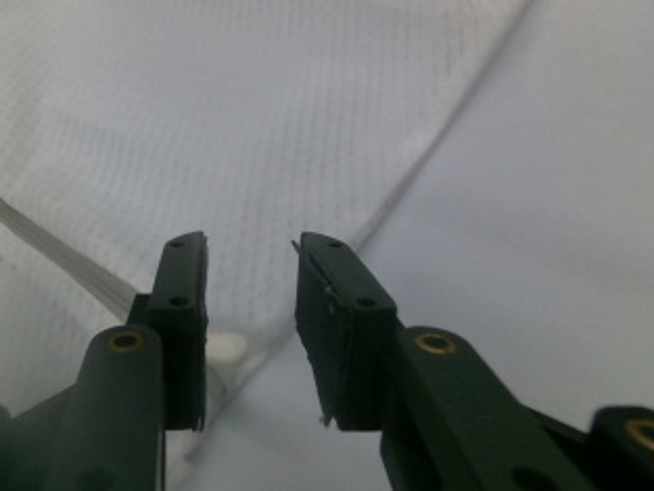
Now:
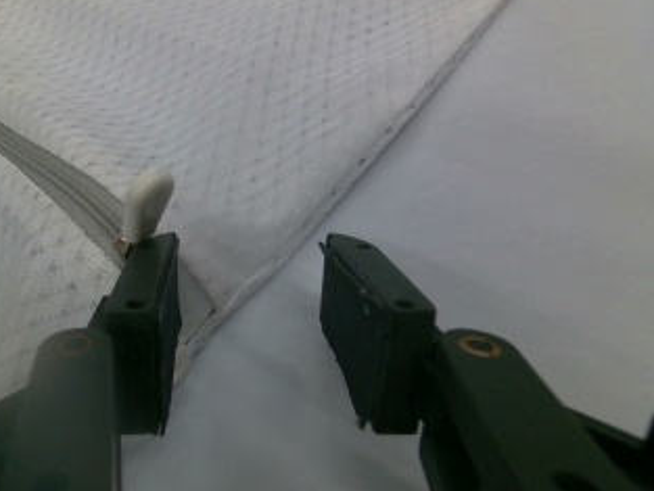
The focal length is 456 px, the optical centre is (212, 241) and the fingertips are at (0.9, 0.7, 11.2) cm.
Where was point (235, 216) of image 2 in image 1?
[238, 316]
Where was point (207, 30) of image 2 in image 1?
[212, 158]
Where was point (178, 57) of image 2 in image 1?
[190, 181]
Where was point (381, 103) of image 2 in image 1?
[348, 223]
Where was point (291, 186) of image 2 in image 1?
[280, 291]
